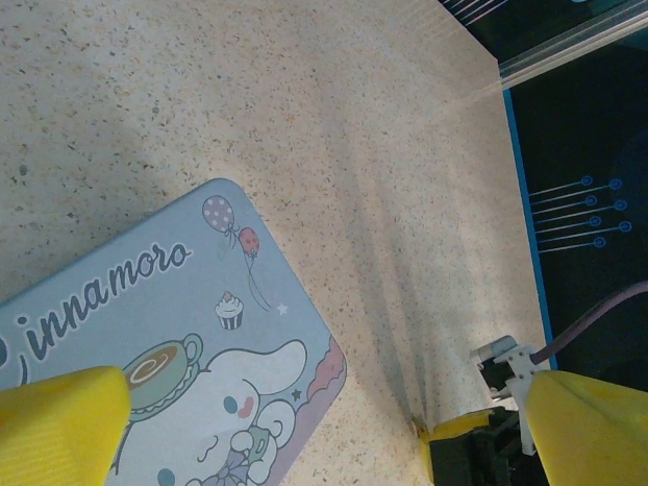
depth of the spot at 427,195 (inches) = 18.8
depth of the spot at 557,172 (inches) = 29.3
depth of the spot at 3,103 (inches) = 7.8
depth of the spot at 7,146 (inches) = 7.7
depth of the spot at 173,29 (inches) = 10.8
